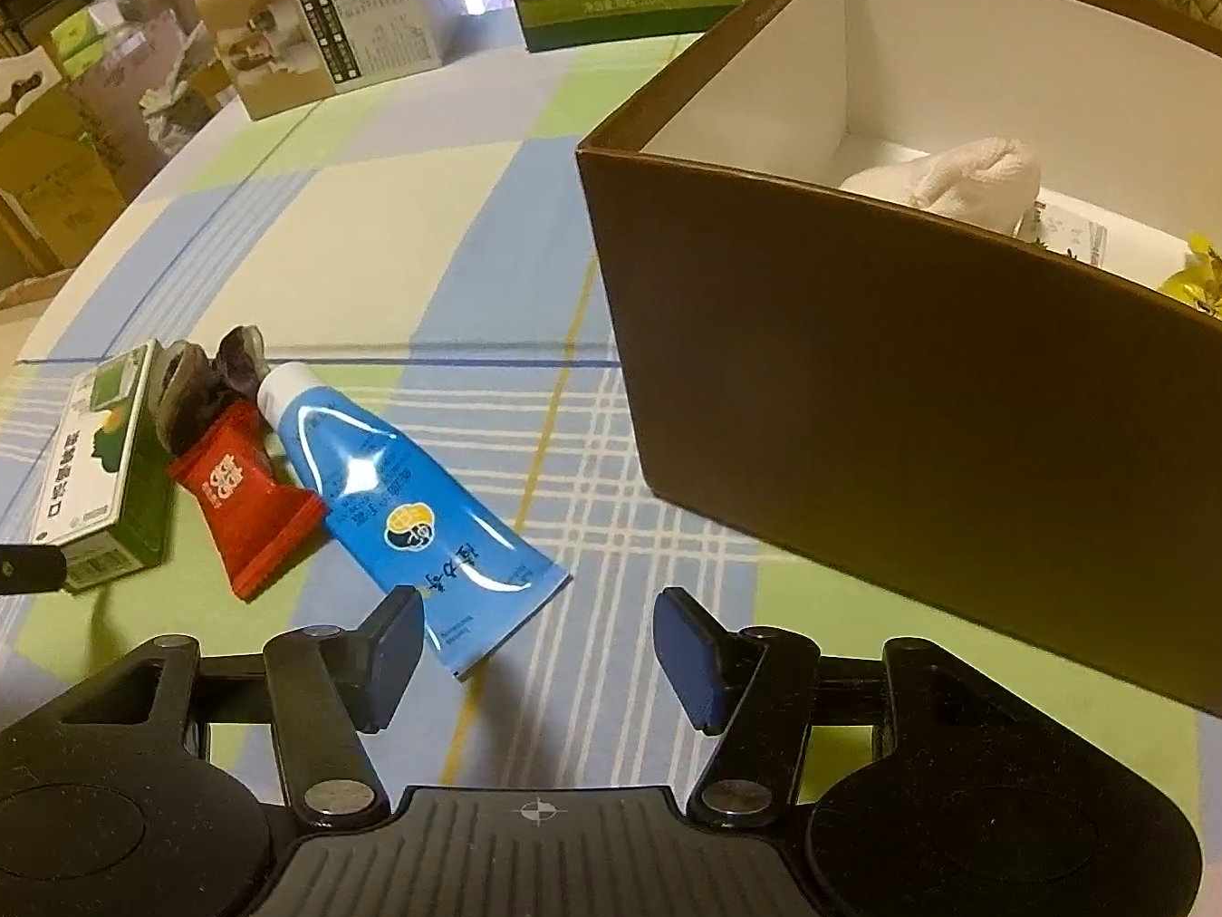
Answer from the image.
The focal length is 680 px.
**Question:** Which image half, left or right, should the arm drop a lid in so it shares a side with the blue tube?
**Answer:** Left

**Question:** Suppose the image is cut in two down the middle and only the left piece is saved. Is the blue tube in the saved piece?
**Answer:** Yes

